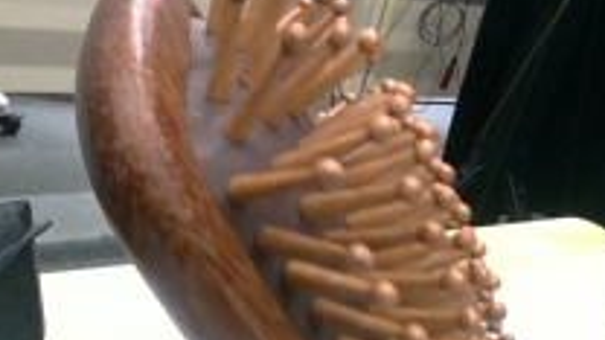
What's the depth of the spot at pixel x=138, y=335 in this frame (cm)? 31.6 centimetres
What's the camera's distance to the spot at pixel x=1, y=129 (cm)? 171.8 centimetres
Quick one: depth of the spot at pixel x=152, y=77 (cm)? 6.3 centimetres
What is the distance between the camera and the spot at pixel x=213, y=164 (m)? 0.060 metres
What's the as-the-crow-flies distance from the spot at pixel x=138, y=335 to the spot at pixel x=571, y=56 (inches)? 49.7 inches
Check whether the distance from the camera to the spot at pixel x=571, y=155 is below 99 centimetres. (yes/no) no
